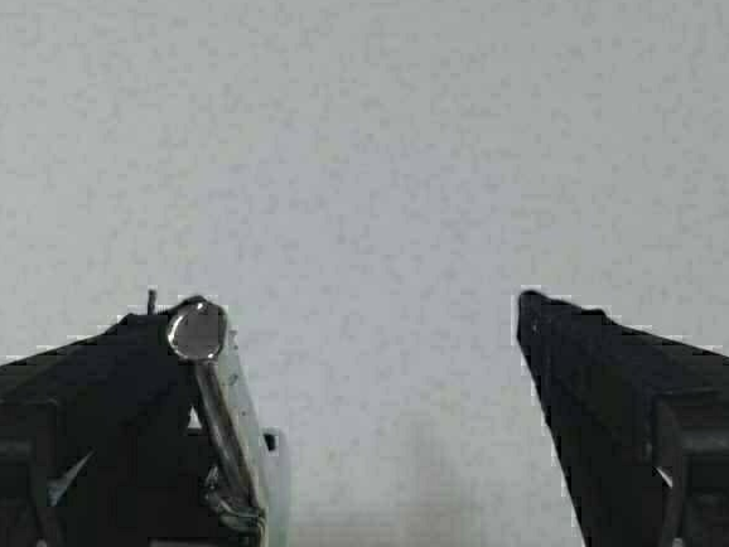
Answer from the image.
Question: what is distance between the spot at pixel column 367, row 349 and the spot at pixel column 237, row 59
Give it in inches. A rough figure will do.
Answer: 8 inches

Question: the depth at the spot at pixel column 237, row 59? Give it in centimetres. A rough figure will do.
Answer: 51 centimetres

